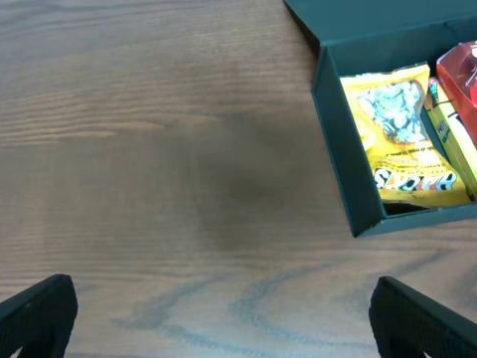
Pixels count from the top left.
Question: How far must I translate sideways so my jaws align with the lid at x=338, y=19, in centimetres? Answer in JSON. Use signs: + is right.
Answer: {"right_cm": 12.8}

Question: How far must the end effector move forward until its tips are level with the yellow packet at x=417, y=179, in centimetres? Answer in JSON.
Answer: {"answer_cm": 20.3}

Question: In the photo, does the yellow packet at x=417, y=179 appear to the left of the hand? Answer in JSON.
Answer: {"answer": false}

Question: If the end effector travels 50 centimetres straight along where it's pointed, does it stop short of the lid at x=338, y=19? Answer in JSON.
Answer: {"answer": false}

